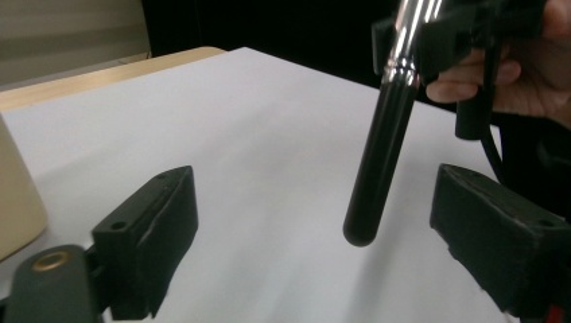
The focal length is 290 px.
Operator: Depth of the black handle at pixel (x=383, y=150) from the viewer?
1) 0.131 m
2) 0.031 m
3) 0.064 m
Robot: 1
Operator: Find the distance between point (x=455, y=15) and the camera.
1) 0.122 m
2) 0.064 m
3) 0.033 m
4) 0.232 m
Robot: 1
Operator: Distance from camera: which is greater, point (x=89, y=296) or point (x=178, y=117)?
1) point (x=178, y=117)
2) point (x=89, y=296)
Robot: 1
Operator: If you measured straight from the black handle at pixel (x=383, y=150) to point (x=358, y=140) with a ruler, what would you get?
1) 0.122 m
2) 0.248 m
3) 0.061 m
4) 0.030 m
Robot: 2
Operator: I'm trying to tell which is farther from the camera, point (x=37, y=211) or point (x=445, y=47).
1) point (x=37, y=211)
2) point (x=445, y=47)
Robot: 1
Operator: Quick check: how far is point (x=37, y=211) from point (x=89, y=296)?
1) 0.091 m
2) 0.376 m
3) 0.186 m
Robot: 3
